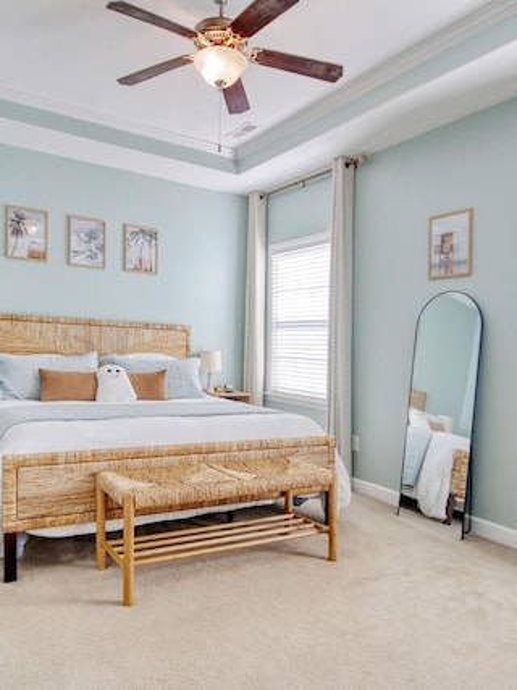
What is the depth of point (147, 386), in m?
4.391
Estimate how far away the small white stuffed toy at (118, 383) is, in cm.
415.6
